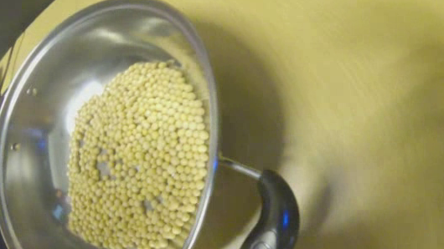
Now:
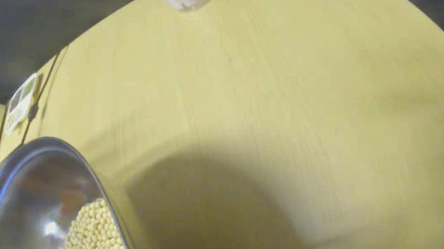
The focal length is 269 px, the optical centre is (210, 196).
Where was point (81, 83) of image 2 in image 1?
hidden
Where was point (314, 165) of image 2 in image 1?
[357, 80]
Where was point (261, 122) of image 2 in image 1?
[277, 42]
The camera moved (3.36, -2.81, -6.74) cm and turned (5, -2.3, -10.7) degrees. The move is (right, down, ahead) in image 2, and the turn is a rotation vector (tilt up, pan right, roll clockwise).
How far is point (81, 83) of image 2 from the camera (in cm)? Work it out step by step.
Match in image 1: hidden, so can't triangulate
Depth ~ 42.3 cm
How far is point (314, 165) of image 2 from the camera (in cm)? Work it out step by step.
Match in image 1: (357, 80)
Lens distortion: too large to triangulate
Depth ~ 22.3 cm
